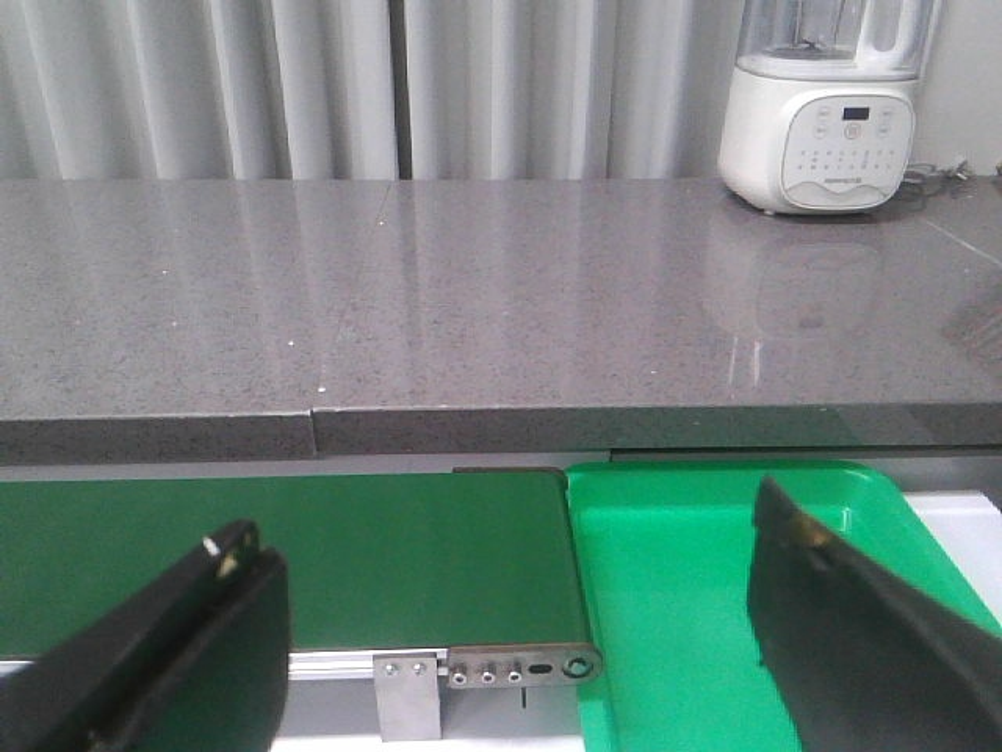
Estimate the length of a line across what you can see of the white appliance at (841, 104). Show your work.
Actual size: about 21.3 cm
Edge pixels: (731, 85), (913, 117)
Size in the image = sqrt((913 - 731)^2 + (117 - 85)^2) = 185 px
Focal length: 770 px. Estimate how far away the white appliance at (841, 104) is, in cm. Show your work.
Depth = focal length * actual size / size in the image = 770 * 21.3 / 185 = 88.7 cm
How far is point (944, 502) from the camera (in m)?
0.630
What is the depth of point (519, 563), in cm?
46.6
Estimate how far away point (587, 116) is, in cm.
110.5
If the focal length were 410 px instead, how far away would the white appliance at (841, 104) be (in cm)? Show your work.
Depth = focal length * actual size / size in the image = 410 * 21.3 / 185 = 47.2 cm
